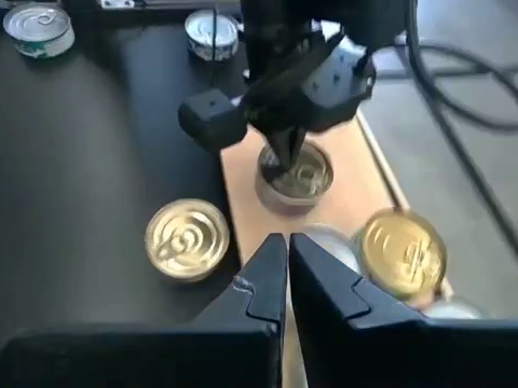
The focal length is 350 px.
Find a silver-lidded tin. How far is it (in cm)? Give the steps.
Location: (289, 194)
Opposite edges: (255, 183), (332, 175)
Apparent span = √((332 − 255)² + (183 − 175)²) = 77 px
True span ≈ 8.8 cm
Depth = focal length × true span ÷ apparent span = 350 × 8.8 ÷ 77 = 40.0 cm
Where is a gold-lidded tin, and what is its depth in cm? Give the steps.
Location: (187, 233)
Opposite edges: (157, 268), (217, 209)
Apparent span = √((217 − 157)² + (268 − 209)²) = 84 px
True span ≈ 8.9 cm
Depth = focal length × true span ÷ apparent span = 350 × 8.9 ÷ 84 = 37.1 cm
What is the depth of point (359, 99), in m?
0.273
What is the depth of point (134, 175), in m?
0.449
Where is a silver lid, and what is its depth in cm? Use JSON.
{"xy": [36, 22], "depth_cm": 51.4}
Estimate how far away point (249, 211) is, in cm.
40.1
